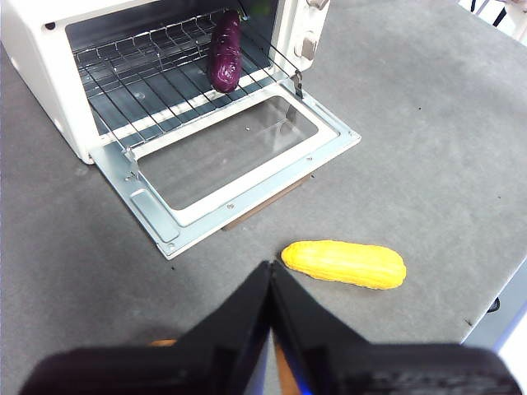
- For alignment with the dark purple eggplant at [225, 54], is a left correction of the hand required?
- Yep
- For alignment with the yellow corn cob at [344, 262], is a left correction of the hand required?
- Nope
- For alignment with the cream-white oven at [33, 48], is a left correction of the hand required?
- Yep
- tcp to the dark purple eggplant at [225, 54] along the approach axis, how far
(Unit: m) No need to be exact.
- 0.40 meters
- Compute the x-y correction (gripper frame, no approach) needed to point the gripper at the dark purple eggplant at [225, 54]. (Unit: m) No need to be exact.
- 0.06 meters left, 0.08 meters up
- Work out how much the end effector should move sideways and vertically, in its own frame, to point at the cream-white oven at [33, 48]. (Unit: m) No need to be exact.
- 0.20 meters left, 0.08 meters up
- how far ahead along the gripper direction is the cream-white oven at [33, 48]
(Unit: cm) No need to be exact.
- 24 centimeters
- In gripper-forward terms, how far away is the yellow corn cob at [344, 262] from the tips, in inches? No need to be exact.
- 9 inches
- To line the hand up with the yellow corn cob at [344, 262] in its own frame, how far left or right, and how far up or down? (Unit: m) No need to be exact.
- 0.08 meters right, 0.13 meters down
